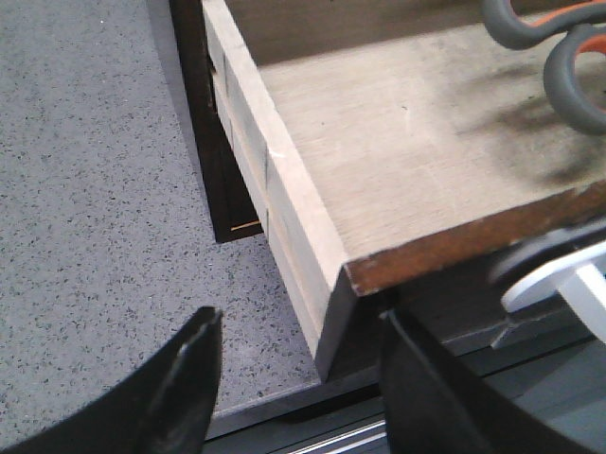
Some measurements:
Give me the depth of the grey-and-orange-handled scissors seen at column 560, row 47. I need it in cm. 19.0 centimeters
Is the gripper to the left of the grey-and-orange-handled scissors seen at column 560, row 47 in the image? Yes or no? Yes
